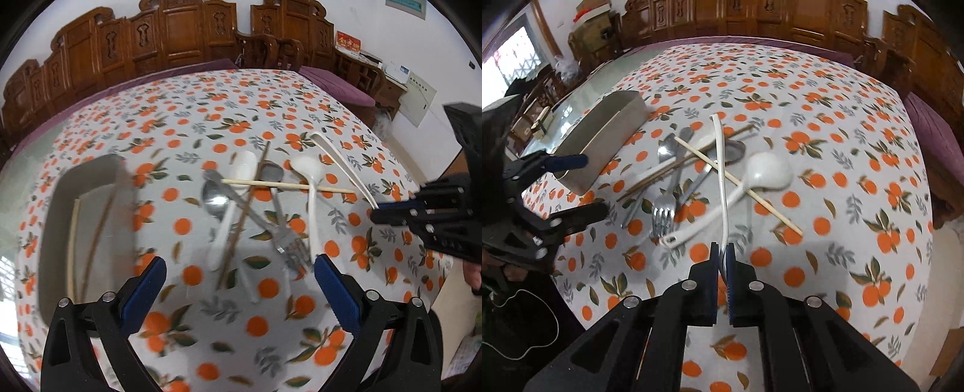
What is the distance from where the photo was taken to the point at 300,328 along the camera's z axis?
5.78 inches

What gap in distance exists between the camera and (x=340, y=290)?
7.8 centimetres

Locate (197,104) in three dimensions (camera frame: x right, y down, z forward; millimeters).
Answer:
(-95, -224, 358)

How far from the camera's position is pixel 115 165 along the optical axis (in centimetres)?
20.1

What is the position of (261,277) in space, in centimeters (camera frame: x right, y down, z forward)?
(2.1, 7.3, 17.6)

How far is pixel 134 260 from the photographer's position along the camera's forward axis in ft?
0.56

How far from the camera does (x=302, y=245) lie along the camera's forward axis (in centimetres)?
19.5

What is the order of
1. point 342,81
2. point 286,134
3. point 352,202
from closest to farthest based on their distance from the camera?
point 352,202, point 286,134, point 342,81

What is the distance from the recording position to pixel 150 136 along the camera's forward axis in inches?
11.39

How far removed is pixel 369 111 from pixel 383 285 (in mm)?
1164

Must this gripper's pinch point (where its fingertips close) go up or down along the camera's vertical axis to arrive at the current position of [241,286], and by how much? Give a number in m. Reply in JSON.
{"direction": "down", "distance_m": 0.046}

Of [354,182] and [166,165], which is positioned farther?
[166,165]

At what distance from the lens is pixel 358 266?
183 mm

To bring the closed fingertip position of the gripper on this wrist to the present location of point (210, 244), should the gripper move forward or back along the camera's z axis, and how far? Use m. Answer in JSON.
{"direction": "forward", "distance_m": 0.062}

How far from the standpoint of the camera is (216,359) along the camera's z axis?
12.7cm

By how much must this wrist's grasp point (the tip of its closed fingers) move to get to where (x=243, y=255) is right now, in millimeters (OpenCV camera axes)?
(3, 17, 58)

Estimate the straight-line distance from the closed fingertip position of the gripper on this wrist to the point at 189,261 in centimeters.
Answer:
7.6

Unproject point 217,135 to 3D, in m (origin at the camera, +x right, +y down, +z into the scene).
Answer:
(-0.039, -0.117, 0.293)

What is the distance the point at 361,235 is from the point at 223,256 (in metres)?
0.18

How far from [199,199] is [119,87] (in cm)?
108.1

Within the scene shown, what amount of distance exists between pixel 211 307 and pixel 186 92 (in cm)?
47.1

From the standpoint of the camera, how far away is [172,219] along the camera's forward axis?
20.6 centimetres

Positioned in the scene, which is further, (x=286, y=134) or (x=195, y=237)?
(x=286, y=134)

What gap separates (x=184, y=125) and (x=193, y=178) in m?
0.14

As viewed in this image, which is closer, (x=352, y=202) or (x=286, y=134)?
(x=352, y=202)

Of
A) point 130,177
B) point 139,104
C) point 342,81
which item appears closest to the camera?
point 130,177
